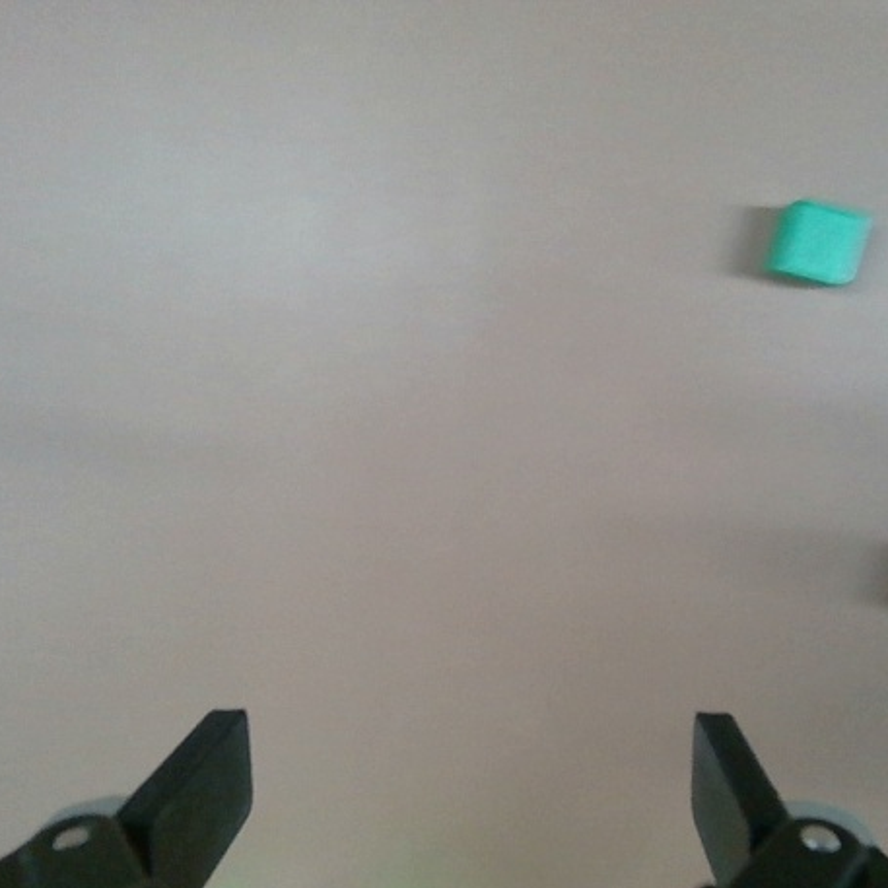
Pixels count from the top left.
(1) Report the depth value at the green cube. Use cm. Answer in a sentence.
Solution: It's roughly 51.6 cm from the lens.
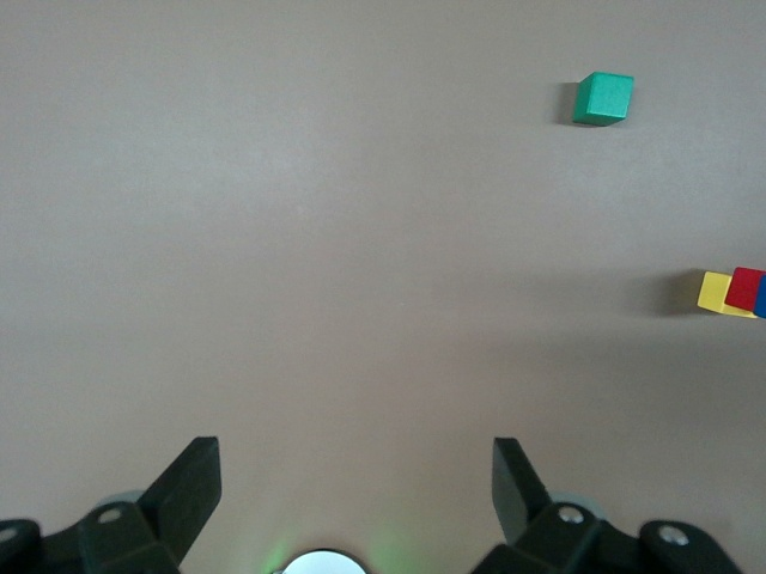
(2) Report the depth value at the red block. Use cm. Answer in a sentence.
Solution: It's roughly 56.3 cm from the lens.
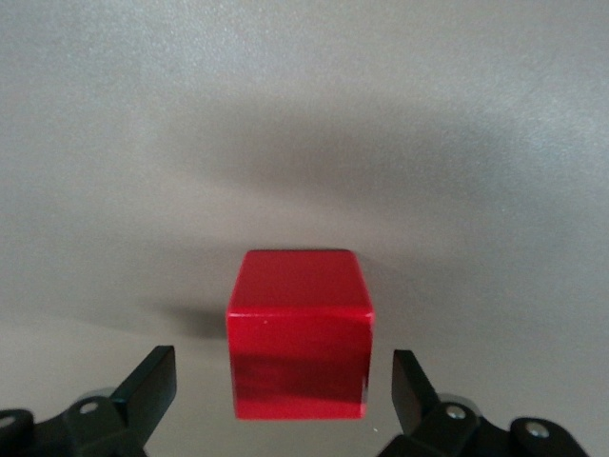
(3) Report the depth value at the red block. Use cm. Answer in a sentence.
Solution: It's roughly 12.2 cm from the lens.
